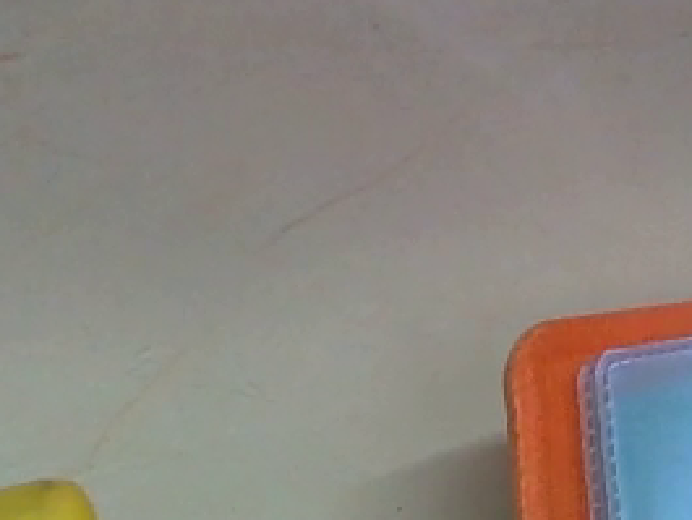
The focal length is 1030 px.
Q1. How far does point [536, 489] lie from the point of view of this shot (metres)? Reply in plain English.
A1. Seen from the camera, point [536, 489] lies at a depth of 0.133 m.

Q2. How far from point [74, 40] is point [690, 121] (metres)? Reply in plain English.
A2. In the real scene, point [690, 121] and point [74, 40] are separated by 0.097 m, point to point.

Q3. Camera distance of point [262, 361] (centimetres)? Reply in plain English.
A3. The estimated depth of point [262, 361] from the camera is 15.5 cm.

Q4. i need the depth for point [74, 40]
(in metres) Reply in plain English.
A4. The camera is separated from point [74, 40] by 0.153 m.

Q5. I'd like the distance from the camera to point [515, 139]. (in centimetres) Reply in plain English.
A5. The distance between the lens and point [515, 139] is 16.1 cm.

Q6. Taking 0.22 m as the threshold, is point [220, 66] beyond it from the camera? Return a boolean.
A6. False

